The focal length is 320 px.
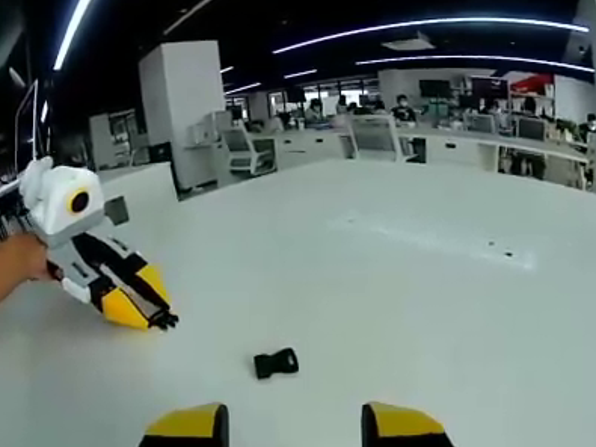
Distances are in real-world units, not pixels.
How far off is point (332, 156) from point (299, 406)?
2692 millimetres

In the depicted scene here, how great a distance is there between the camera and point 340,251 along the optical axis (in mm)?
371

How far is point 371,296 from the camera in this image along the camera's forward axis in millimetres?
272

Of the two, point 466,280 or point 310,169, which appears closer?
point 466,280

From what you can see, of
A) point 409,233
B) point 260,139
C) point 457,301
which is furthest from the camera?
point 260,139

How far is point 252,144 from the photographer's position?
329.3 centimetres

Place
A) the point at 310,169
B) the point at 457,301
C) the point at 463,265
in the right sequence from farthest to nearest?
the point at 310,169 → the point at 463,265 → the point at 457,301

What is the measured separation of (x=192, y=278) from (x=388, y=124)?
2.095m

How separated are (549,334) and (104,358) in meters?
0.370

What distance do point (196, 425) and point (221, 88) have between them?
5.069 m

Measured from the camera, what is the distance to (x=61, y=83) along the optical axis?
4.029 metres

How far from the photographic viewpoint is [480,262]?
307 millimetres

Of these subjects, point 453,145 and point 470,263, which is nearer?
point 470,263

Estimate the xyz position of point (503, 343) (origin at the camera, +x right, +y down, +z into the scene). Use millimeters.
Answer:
(152, 82, 187)

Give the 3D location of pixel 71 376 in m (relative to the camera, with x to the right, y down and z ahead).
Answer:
(-0.194, 0.120, 0.197)

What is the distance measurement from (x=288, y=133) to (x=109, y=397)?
3265 mm

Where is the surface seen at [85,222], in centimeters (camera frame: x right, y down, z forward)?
(-21.5, -0.9, 27.4)

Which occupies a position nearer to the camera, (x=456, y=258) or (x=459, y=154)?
(x=456, y=258)

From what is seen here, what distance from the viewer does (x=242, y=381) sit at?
0.626 feet

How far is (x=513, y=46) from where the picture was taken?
365.4cm

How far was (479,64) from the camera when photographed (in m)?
4.233

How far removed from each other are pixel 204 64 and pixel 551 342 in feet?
16.823

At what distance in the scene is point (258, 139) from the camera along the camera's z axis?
338.9 centimetres
